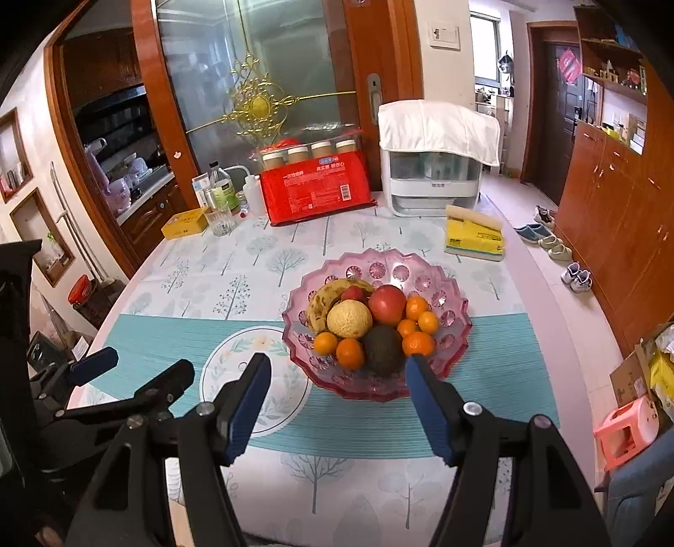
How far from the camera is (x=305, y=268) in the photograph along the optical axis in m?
0.554

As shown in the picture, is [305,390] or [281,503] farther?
[305,390]

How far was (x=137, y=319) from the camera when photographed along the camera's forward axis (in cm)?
51.5

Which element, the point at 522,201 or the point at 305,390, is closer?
the point at 305,390

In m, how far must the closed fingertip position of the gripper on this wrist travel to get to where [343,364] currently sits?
0.219

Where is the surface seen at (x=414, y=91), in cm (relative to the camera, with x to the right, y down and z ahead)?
(21.0, -54.5, 53.1)

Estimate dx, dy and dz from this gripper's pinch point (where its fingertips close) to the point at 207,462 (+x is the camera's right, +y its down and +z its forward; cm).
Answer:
(-3.9, 1.3, -7.5)

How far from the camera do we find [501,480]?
0.711 feet

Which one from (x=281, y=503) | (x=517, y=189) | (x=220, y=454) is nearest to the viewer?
(x=220, y=454)

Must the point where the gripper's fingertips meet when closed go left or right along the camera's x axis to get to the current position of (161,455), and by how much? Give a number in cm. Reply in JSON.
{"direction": "left", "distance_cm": 6.4}

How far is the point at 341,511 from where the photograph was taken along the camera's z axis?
0.765ft

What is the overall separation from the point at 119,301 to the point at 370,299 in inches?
29.42

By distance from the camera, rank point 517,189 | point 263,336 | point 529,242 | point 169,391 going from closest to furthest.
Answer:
point 169,391 → point 263,336 → point 529,242 → point 517,189

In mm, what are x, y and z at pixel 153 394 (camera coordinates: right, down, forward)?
(-96, 55, 100)

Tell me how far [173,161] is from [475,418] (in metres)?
1.077

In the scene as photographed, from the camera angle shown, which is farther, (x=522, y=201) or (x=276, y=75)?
(x=522, y=201)

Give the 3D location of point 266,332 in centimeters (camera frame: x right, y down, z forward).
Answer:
(-13.0, 7.7, 44.8)

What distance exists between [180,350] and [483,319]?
57.9 cm

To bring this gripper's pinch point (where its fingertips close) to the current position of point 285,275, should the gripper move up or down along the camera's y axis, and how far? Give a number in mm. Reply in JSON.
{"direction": "up", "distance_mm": 66}

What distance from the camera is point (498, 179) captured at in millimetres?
2415

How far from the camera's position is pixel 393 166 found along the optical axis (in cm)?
54.3

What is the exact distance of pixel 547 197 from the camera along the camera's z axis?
2084mm

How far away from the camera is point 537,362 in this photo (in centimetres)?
32.2

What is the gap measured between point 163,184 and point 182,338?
1.640 m

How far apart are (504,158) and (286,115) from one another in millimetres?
3105

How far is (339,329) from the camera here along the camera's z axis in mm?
363

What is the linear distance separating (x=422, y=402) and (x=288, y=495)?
0.951 feet
